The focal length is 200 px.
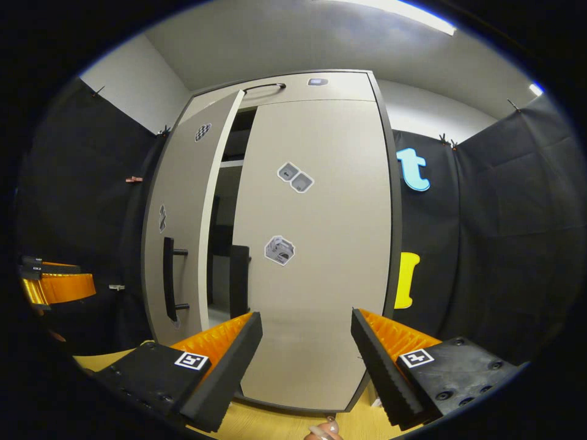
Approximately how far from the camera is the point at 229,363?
68 millimetres

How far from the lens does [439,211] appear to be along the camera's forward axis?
0.86 metres

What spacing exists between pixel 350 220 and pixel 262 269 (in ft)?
0.48

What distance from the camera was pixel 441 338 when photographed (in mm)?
667

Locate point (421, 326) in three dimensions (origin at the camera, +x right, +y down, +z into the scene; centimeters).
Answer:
(71.3, 67.5, 76.6)

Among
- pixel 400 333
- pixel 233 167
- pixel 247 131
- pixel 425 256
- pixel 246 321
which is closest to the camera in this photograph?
pixel 400 333

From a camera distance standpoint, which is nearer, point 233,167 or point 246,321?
point 246,321

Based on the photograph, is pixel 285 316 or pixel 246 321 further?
pixel 285 316

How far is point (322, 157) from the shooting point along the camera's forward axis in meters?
0.29

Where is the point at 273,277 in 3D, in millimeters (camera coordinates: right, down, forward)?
(-29, 92, 263)

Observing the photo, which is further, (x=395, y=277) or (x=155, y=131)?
(x=155, y=131)

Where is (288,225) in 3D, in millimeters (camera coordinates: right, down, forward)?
(-6, 9, 273)

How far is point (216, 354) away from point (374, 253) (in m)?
0.23

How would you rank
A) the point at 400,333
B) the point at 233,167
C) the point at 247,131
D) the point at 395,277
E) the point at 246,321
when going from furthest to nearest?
the point at 247,131
the point at 233,167
the point at 395,277
the point at 246,321
the point at 400,333

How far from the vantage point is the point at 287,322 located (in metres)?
0.25

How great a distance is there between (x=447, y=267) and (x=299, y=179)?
1.04m

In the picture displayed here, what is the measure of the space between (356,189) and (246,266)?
195mm

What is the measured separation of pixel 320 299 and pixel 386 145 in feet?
0.96

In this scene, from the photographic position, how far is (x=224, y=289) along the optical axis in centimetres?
59.5

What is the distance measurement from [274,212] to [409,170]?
3.286 ft

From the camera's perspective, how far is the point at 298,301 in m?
0.25

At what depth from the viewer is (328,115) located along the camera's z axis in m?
0.30

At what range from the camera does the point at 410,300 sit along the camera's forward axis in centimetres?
82.0
